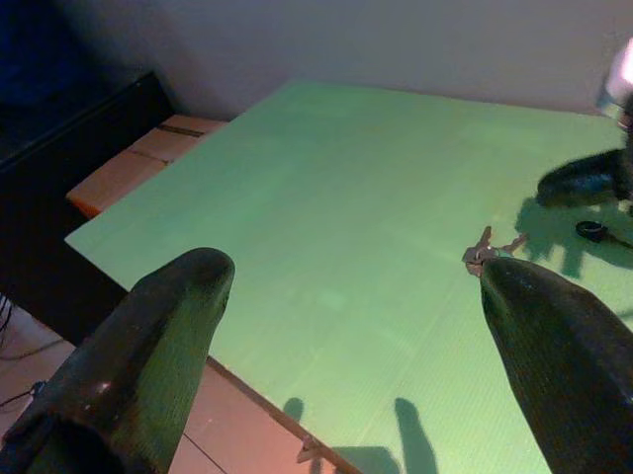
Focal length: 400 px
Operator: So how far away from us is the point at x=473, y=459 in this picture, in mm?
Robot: 248
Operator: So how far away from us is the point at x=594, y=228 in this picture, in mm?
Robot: 344
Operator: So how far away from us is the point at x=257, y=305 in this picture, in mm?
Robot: 359
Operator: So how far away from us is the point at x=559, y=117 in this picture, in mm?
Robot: 464
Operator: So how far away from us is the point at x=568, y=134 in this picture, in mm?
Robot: 440
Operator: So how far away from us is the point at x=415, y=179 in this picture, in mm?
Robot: 438
